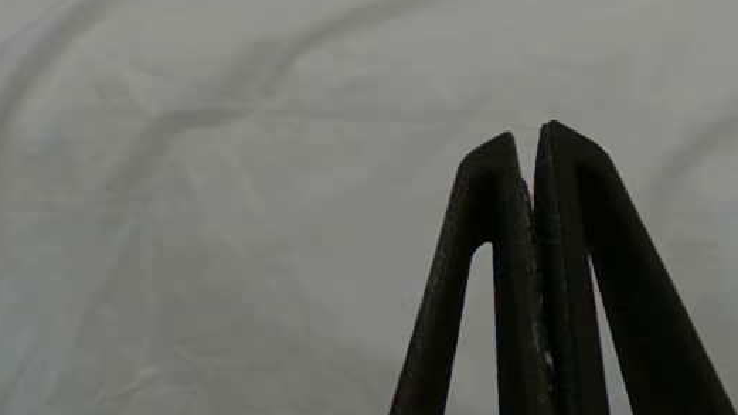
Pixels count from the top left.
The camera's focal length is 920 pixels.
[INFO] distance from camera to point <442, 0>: 452 mm
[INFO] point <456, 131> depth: 437 mm
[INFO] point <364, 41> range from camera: 453 mm
